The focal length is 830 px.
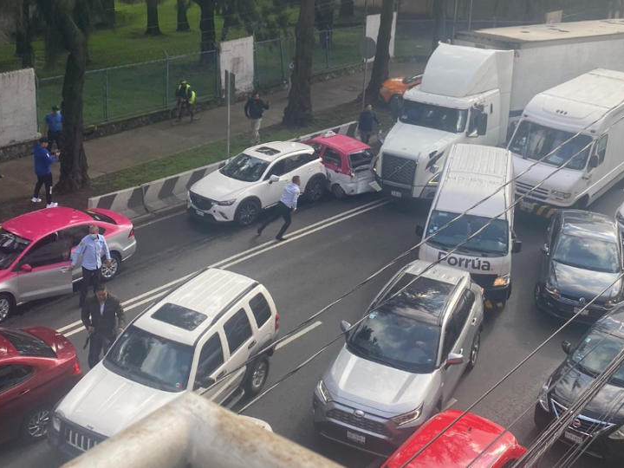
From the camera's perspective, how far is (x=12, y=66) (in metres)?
34.4

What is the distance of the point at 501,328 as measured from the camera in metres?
15.8

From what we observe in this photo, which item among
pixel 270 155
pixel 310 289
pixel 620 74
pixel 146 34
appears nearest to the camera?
pixel 310 289

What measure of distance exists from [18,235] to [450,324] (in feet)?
26.7

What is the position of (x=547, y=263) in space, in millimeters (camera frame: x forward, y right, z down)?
(16829, 4799, 592)

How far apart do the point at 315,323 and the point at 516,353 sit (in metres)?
3.68

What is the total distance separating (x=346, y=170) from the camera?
71.2 ft

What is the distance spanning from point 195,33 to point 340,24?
842 cm

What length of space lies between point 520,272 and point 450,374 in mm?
6283

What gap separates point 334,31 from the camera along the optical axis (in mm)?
36185

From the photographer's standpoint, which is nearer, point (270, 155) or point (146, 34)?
point (270, 155)

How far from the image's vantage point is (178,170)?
75.8 ft

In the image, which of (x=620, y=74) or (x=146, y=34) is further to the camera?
(x=146, y=34)

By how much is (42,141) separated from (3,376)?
10.2 meters

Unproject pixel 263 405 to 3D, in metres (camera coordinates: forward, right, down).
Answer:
(12.85, -0.76, 2.66)

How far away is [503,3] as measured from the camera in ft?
162

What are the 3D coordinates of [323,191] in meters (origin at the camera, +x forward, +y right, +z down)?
(21.94, 0.31, -1.12)

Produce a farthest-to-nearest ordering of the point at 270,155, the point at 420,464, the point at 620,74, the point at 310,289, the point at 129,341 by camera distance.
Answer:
the point at 620,74
the point at 270,155
the point at 310,289
the point at 129,341
the point at 420,464

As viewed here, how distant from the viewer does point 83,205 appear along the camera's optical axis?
20.5 m

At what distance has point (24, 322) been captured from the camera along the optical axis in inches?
595

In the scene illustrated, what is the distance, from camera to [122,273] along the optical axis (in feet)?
56.4

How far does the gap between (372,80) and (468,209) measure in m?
16.8
